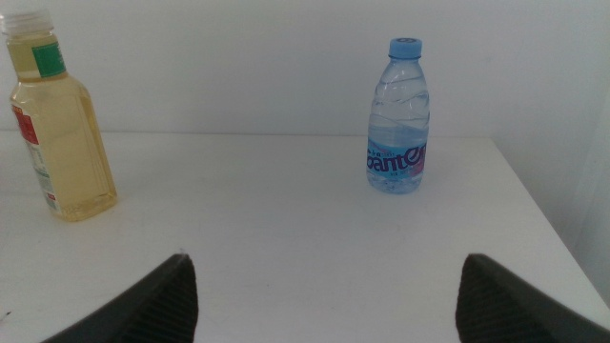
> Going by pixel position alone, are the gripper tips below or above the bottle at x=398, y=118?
Below
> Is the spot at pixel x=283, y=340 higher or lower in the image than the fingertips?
Lower
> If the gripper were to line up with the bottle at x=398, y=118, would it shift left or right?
Right
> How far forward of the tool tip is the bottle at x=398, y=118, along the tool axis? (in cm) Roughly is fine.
~33cm
